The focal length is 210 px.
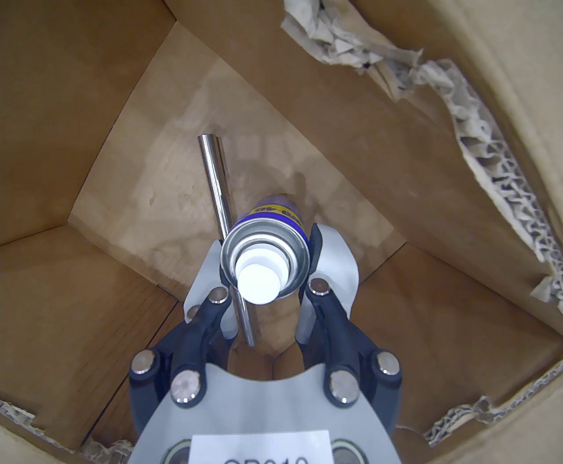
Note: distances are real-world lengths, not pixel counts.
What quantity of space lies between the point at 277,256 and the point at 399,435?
150 mm

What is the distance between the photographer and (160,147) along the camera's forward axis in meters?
0.19

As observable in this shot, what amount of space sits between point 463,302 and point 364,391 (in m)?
0.13

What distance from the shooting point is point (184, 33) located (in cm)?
16.1

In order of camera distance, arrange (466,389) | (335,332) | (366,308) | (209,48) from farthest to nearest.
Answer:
1. (366,308)
2. (209,48)
3. (466,389)
4. (335,332)

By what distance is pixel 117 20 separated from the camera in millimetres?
114

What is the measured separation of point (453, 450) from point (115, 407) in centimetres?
20.7

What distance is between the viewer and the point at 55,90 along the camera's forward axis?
11.4 centimetres

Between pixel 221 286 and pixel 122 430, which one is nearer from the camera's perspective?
pixel 221 286

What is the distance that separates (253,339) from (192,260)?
0.376ft

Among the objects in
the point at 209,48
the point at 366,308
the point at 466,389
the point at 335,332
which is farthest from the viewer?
the point at 366,308

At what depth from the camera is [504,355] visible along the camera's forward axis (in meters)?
0.11

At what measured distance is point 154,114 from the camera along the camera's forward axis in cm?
18.2

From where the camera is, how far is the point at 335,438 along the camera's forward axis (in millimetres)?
49

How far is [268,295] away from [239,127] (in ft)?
0.52

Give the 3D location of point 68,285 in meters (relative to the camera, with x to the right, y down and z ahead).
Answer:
(-0.178, 0.048, 0.174)

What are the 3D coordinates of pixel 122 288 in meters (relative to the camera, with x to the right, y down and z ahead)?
(-0.154, 0.059, 0.209)

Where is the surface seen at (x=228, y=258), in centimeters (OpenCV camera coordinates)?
(-2.2, 1.4, 9.7)

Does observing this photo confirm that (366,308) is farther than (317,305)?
Yes

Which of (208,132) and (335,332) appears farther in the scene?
(208,132)

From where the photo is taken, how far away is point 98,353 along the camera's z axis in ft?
0.50

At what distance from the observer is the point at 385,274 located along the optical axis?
22.4 centimetres
